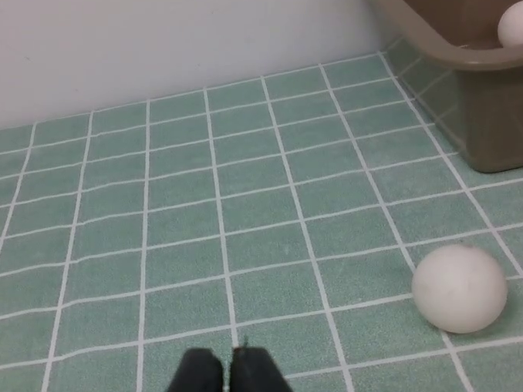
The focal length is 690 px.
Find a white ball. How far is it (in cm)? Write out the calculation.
Location: (458, 277)
Opposite edges: (459, 244), (459, 333)
Size in the image = 333 - 244 = 89 px
True size ≈ 3.9 cm
Distance = focal length · true size / size in the image = 690 · 3.9 / 89 = 30.2 cm
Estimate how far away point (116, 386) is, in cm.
32.6
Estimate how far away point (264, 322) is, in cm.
34.2
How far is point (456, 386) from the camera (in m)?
0.293
